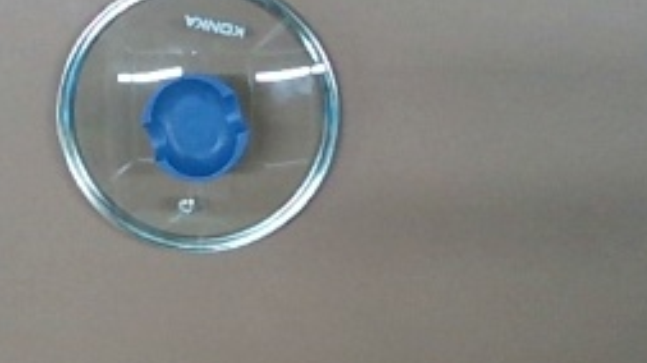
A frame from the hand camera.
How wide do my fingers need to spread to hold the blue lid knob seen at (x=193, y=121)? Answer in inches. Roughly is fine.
Close to 2 inches.
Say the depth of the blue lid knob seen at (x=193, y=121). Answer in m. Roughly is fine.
I'd estimate 0.56 metres.
